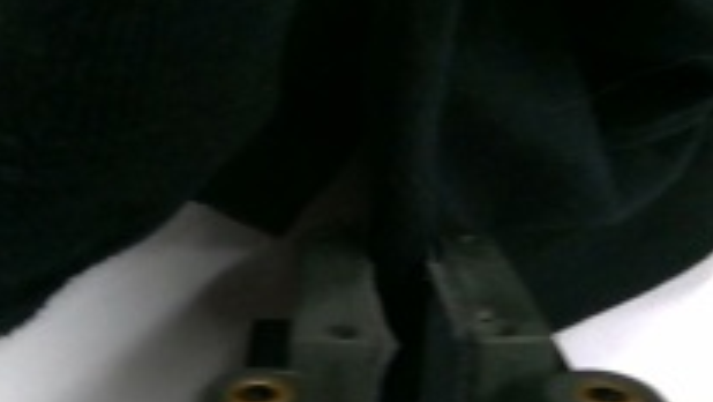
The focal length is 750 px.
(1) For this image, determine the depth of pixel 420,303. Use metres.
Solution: 0.105
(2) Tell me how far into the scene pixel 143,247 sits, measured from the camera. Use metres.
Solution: 0.138
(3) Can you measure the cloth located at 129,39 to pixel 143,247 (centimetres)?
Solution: 8.3
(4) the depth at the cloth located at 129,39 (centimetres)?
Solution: 6.2
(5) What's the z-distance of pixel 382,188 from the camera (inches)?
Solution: 4.0
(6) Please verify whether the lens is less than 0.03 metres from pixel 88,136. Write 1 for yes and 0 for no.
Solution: 0
